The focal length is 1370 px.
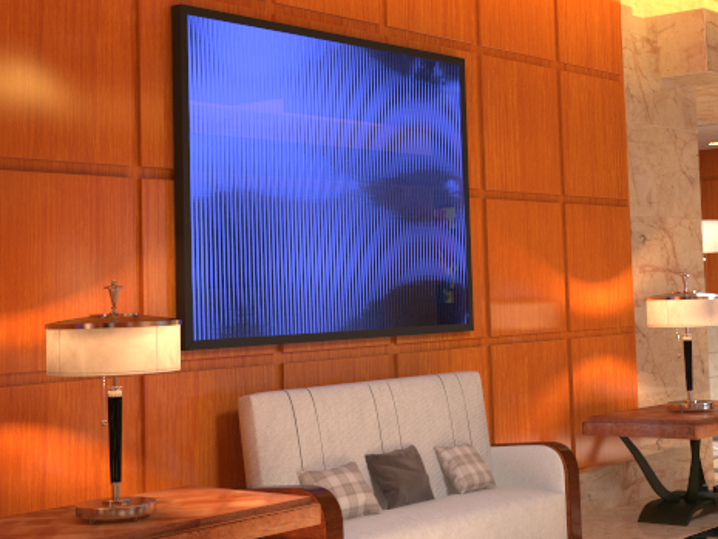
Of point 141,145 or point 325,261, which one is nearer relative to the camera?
point 141,145

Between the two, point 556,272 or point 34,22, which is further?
point 556,272

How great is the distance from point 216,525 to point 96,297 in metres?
1.19

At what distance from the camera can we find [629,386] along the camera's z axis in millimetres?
8515

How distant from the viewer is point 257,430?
5.75 metres

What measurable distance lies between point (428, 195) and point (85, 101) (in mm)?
2122

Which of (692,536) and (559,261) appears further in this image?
(559,261)

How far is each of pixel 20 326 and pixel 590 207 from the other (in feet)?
13.5

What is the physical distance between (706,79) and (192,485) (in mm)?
5073

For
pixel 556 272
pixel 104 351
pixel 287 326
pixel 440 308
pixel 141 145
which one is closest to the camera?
pixel 104 351

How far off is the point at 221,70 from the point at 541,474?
2.49 meters

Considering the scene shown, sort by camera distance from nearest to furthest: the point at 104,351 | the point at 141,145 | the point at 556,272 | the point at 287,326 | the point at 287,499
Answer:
the point at 104,351 < the point at 287,499 < the point at 141,145 < the point at 287,326 < the point at 556,272

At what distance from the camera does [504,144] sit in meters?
7.60

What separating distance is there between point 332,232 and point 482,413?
1236 millimetres

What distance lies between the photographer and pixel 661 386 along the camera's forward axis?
29.2 ft

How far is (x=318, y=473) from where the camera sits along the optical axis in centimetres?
583

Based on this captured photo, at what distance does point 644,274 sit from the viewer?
881 centimetres

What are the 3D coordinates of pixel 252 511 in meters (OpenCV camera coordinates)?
(-0.37, 0.84, 4.88)

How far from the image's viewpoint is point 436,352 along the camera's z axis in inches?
278

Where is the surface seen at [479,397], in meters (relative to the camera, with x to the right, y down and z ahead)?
(0.60, 0.64, 6.87)

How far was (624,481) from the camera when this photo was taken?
8.52m

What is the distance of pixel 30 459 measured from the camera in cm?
522

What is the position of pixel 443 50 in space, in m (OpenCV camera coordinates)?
(0.45, -1.17, 7.21)
